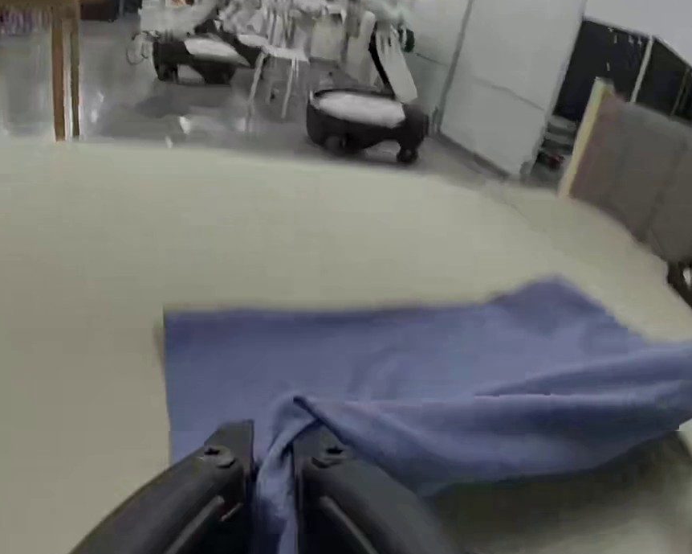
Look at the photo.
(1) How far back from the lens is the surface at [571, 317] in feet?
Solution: 2.1
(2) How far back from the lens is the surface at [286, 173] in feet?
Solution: 2.9
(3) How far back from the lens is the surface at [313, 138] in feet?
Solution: 8.5
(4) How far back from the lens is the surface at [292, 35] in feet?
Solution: 12.1
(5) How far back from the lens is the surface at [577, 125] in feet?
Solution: 13.1
